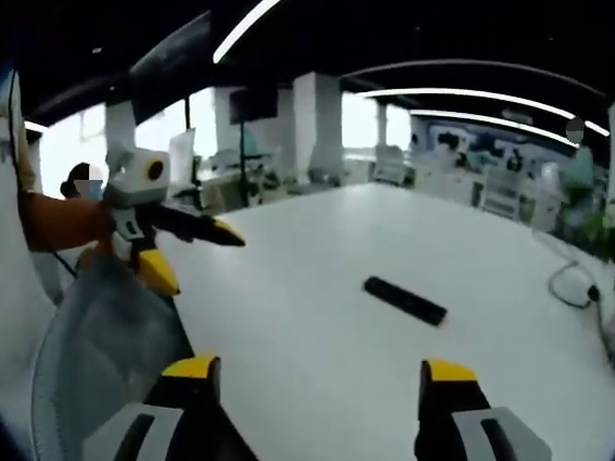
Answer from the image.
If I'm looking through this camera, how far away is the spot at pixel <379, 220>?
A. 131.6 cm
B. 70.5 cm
B
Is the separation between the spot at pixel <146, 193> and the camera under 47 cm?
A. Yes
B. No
A
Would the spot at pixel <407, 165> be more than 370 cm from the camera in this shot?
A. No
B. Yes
A
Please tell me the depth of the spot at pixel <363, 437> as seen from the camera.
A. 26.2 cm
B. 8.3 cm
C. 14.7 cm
C
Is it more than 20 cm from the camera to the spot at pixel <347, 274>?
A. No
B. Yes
B
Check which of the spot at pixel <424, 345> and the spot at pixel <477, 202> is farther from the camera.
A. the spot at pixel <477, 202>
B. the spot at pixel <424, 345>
A
